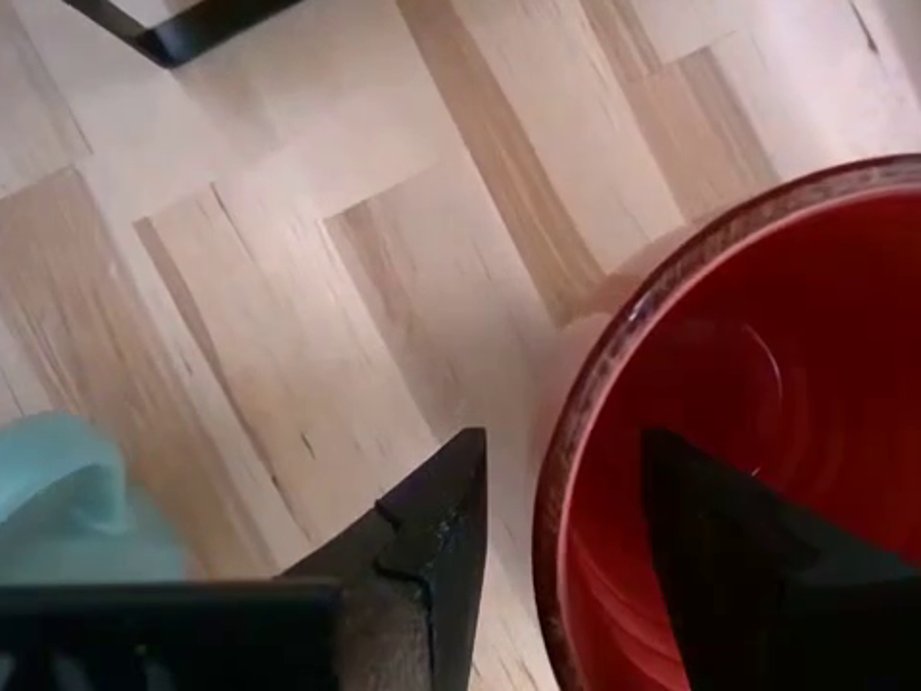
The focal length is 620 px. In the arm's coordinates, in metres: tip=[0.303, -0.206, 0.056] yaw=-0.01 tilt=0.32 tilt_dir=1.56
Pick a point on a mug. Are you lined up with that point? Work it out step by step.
Mug: pixel (806, 413)
Spot straight below the gripper: (548, 406)
Gap right in the picture ≈ 0.064 m
Gap up in the picture ≈ 0.001 m
Picture right, in the arm's axes = (cos(yaw), sin(yaw)) = (cos(-0.01), sin(-0.01)) = (1.000, -0.010)
Picture up, in the arm's axes = (-sin(yaw), cos(yaw)) = (0.010, 1.000)
Move = gap right × picture right + gap up × picture up = 0.064 × (1.000, -0.010) + 0.001 × (0.010, 1.000) = (0.064, 0.000) m
New position = tip + move = (0.303, -0.206) + (0.064, 0.000) = (0.367, -0.206) m
Distance to move = √(0.064² + 0.000²) = 0.064 m
Lined up (within 0.02 m)? 0.064 ≥ 0.02, so no
